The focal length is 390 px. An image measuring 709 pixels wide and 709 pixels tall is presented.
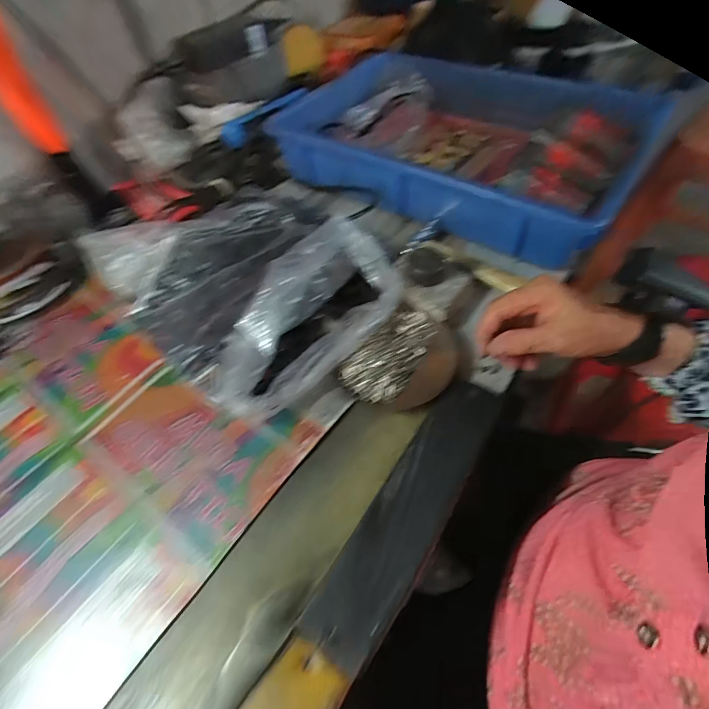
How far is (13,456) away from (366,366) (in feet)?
1.09

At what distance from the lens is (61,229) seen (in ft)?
1.66

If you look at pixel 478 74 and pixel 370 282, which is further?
pixel 478 74

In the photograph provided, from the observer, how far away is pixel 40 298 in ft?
1.48

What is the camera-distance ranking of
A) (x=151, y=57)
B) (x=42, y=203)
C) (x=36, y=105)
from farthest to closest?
(x=151, y=57), (x=42, y=203), (x=36, y=105)

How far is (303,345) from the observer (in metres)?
0.39

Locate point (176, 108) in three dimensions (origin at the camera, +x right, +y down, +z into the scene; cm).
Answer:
(-26.5, -36.7, 57.7)

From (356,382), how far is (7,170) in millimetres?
491

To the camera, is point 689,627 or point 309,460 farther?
point 309,460

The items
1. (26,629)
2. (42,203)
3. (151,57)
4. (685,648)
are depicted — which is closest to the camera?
(685,648)

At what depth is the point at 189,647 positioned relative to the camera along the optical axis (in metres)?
0.26

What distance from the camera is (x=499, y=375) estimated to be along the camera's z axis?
0.36m

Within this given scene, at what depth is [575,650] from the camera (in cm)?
24.2

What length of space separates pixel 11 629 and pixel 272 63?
2.775 feet

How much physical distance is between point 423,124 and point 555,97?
0.20 meters

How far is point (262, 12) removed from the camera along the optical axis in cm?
71.5

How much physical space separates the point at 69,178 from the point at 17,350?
0.23 metres

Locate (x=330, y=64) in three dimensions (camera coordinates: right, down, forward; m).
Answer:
(-0.046, -0.558, 0.743)

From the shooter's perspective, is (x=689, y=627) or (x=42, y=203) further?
(x=42, y=203)

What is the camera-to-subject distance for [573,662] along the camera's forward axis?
0.781 ft

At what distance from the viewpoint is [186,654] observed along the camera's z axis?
25.4cm

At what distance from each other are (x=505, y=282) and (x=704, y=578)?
286 mm

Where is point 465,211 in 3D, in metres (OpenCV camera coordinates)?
(0.134, -0.174, 0.470)
